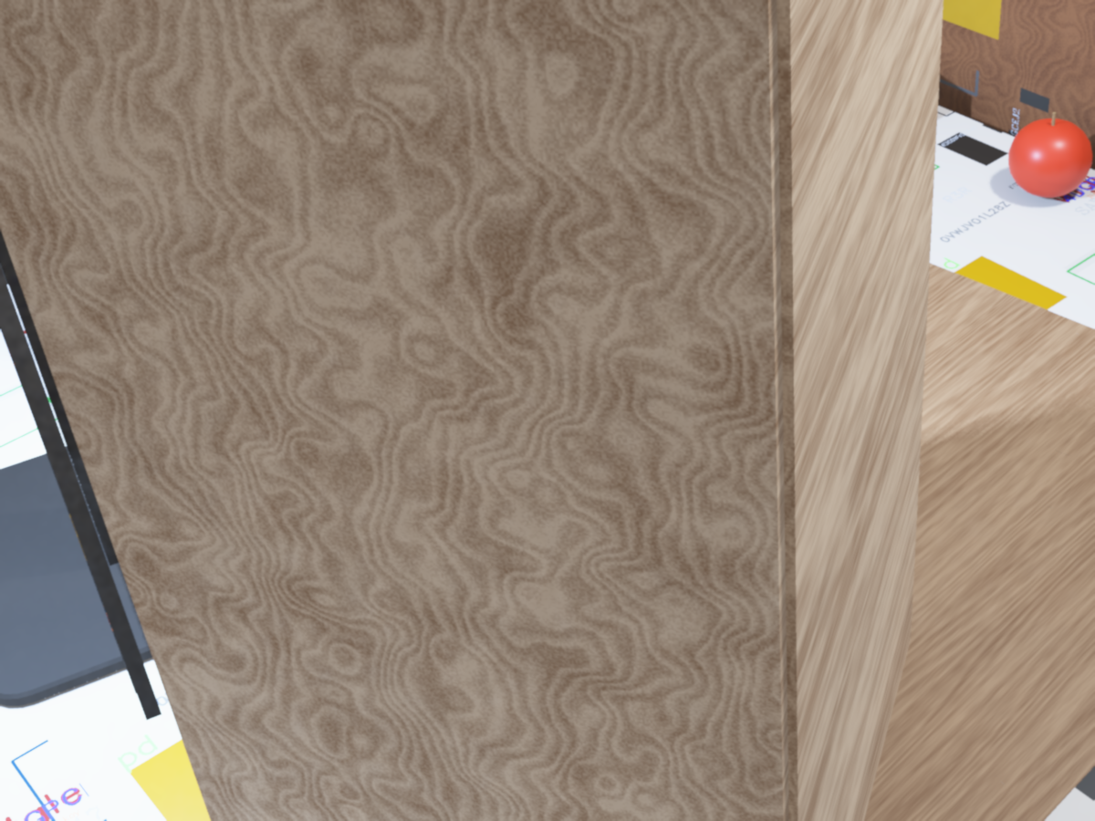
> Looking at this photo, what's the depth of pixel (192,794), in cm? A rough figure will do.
~90 centimetres
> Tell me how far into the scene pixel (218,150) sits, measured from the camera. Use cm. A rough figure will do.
~51 centimetres
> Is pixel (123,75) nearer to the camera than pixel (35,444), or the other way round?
pixel (123,75)
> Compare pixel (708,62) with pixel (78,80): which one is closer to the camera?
pixel (708,62)
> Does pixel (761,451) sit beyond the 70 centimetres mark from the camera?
no
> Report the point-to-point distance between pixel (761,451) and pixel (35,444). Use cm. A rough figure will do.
~77 centimetres
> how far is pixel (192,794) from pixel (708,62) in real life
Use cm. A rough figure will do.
~60 centimetres
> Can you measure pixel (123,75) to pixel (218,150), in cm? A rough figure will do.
~4 centimetres
